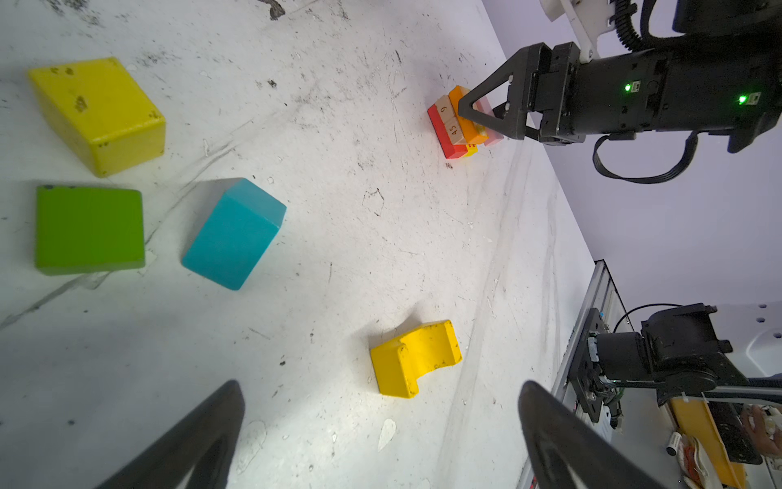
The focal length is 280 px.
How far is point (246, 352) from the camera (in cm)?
14.2
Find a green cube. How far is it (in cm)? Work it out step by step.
Location: (91, 221)
Edges: (90, 188), (90, 272)
Size in the image = 272 - 188 = 84 px
Real size ~ 3.2 cm
Distance = focal length * real size / size in the image = 280 * 3.2 / 84 = 10.7 cm
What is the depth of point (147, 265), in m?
0.127
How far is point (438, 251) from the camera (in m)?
0.266
